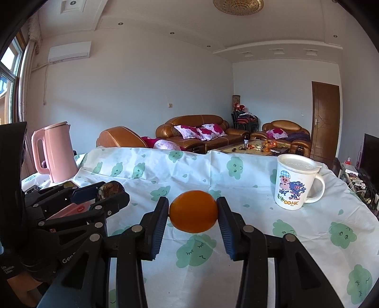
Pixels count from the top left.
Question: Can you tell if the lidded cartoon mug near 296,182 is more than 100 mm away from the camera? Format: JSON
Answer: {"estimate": true}

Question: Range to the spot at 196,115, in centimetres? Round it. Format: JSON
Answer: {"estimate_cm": 325}

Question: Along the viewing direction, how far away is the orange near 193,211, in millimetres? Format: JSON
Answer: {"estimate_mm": 102}

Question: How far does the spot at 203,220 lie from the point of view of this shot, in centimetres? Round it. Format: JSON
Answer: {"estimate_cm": 10}

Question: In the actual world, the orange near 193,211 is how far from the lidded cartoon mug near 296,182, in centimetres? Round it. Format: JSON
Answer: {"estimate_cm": 22}

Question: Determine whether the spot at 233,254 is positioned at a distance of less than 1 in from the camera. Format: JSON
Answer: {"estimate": false}

